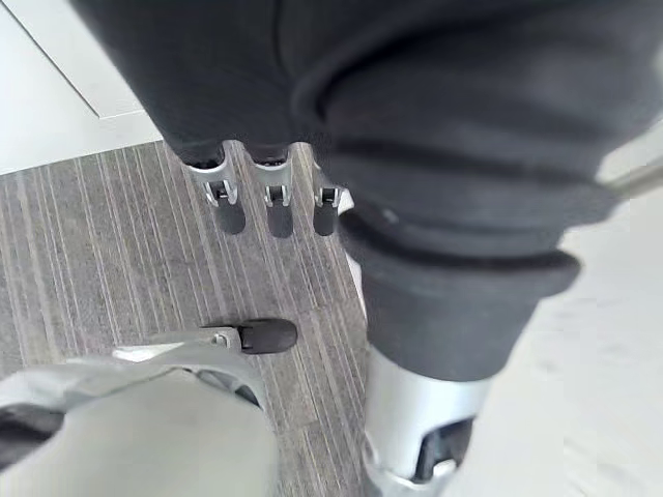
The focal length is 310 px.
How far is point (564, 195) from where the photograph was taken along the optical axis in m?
0.062

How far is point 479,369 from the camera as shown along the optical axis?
8.2 centimetres

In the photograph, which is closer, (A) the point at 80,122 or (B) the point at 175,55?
(B) the point at 175,55

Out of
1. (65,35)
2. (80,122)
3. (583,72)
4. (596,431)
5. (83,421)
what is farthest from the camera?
(80,122)

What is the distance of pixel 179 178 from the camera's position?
604mm

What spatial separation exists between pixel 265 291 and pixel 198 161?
0.489 m

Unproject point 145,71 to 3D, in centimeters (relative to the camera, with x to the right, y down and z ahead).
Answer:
(-4.3, -4.0, 6.8)

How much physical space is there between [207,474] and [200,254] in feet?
1.680

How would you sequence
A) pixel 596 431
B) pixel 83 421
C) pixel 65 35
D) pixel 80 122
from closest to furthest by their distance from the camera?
pixel 83 421 < pixel 596 431 < pixel 65 35 < pixel 80 122

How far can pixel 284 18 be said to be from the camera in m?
0.054

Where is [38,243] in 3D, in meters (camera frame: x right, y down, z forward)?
(-0.533, -0.024, 0.551)

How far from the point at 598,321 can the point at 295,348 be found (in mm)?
513

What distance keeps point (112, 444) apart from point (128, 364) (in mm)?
52

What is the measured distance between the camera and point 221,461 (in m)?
0.132

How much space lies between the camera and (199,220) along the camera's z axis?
1.937 ft

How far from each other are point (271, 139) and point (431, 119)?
49 millimetres

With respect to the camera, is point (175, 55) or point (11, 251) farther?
point (11, 251)

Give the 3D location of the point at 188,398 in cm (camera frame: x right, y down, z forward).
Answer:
(-7.3, 6.7, 15.0)

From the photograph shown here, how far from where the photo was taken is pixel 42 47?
0.389m

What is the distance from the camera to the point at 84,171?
0.578m

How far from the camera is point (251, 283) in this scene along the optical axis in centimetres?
58.8

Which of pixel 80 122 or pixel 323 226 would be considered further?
pixel 80 122
